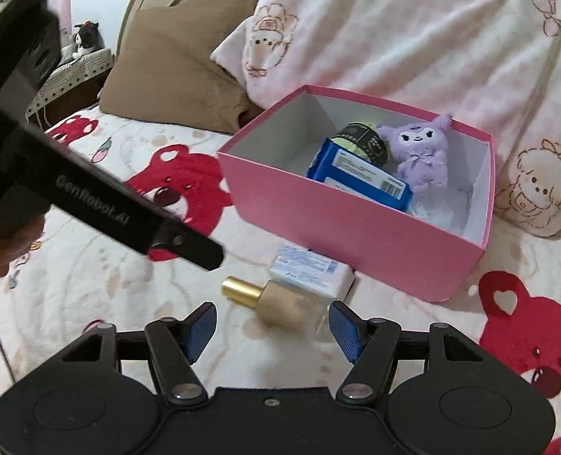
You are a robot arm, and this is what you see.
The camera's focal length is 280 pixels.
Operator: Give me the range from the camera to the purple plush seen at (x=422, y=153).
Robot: 30.1 cm
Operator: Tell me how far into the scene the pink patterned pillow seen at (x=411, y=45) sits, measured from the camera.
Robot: 30.7 cm
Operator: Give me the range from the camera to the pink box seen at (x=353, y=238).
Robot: 27.1 cm
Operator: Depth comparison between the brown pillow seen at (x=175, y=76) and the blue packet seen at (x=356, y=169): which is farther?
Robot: the brown pillow
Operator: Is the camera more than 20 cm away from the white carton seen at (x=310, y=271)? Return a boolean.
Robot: true
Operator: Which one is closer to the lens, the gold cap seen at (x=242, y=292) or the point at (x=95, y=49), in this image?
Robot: the gold cap seen at (x=242, y=292)
